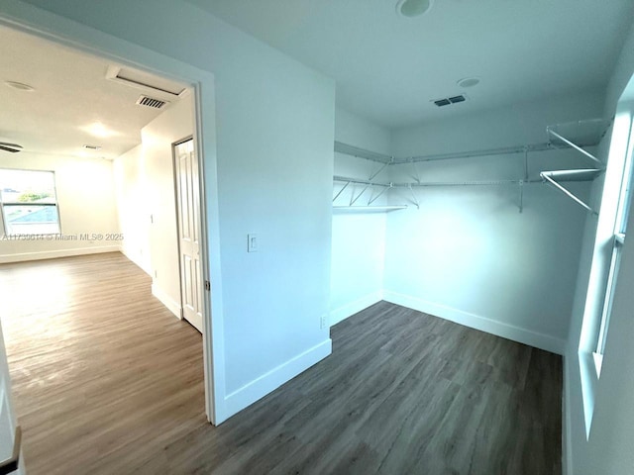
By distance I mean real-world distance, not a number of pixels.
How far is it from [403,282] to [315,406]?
223cm

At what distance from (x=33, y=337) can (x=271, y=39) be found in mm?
3770

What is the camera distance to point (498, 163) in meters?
2.80

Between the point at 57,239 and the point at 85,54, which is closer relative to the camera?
the point at 85,54

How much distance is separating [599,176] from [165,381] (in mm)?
3724

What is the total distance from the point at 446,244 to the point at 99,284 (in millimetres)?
5588

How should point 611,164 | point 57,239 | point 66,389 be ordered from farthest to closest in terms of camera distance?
1. point 57,239
2. point 66,389
3. point 611,164

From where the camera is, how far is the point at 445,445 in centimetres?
164

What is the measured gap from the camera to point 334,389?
211 centimetres

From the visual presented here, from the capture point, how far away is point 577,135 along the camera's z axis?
2297 mm

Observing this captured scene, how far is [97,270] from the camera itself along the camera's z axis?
5.36 meters

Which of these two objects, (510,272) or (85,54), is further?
(510,272)

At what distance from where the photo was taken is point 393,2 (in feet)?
4.36

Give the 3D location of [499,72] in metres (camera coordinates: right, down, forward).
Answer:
(1.41, -1.28, 2.01)

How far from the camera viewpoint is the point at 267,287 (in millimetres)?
1973

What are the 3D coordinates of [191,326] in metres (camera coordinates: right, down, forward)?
(-1.50, 1.06, 3.12)

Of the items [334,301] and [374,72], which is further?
[334,301]

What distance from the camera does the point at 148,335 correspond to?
2.88m

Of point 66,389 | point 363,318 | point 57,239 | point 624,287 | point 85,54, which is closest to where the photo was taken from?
point 624,287

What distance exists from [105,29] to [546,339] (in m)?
4.10

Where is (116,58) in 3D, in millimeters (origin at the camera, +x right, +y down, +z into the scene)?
(-930, -829, 1206)

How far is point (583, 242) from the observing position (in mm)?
2262

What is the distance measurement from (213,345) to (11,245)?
24.4ft
